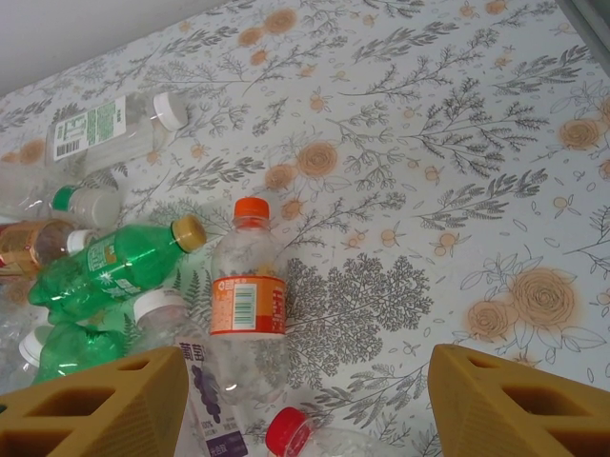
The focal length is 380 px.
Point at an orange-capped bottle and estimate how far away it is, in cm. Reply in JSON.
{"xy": [249, 266], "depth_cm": 28.8}
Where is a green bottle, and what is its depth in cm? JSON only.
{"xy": [128, 262], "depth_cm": 31.3}
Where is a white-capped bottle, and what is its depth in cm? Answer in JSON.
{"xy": [130, 126], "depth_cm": 38.9}
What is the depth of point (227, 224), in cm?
36.6
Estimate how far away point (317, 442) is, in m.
0.274
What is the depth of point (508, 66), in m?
0.344
